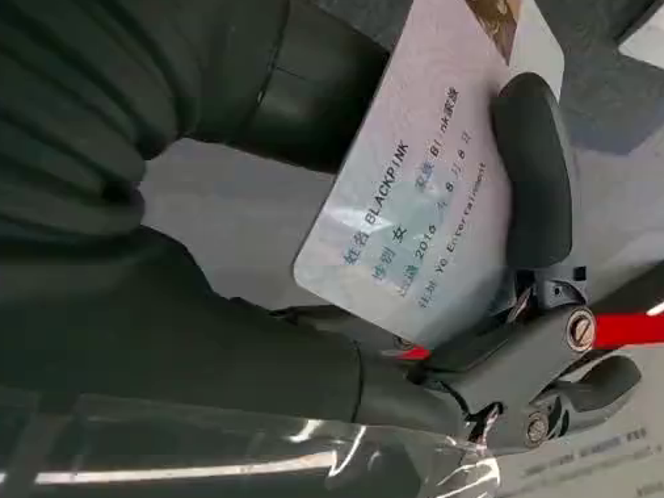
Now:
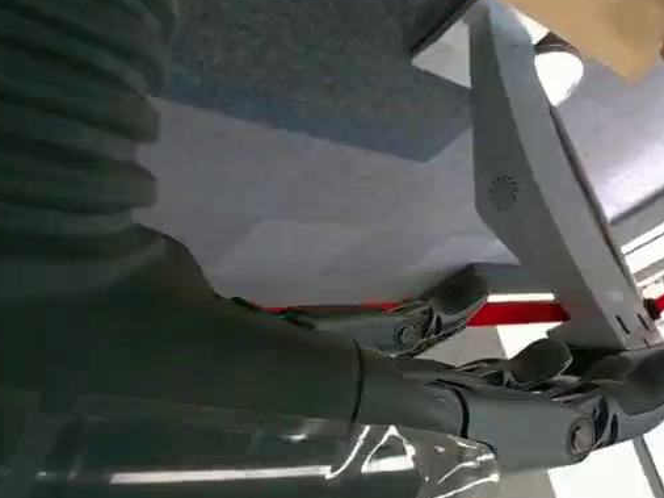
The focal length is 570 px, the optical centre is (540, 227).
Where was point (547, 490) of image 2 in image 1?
out of view
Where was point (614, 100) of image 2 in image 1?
out of view
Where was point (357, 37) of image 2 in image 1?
[563, 29]
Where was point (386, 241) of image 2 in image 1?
[581, 238]
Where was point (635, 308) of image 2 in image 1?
out of view
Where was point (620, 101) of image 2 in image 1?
out of view
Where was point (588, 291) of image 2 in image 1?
out of view
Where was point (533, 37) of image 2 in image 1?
out of view
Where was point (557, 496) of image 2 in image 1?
out of view
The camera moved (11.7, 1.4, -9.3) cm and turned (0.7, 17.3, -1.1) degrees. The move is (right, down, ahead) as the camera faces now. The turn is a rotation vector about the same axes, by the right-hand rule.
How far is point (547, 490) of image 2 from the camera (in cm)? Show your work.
Same point in image 1: out of view, so can't triangulate
Depth by eye: about 295.2 cm
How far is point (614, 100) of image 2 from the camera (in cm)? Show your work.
Same point in image 1: out of view, so can't triangulate
Depth by eye: about 226.7 cm
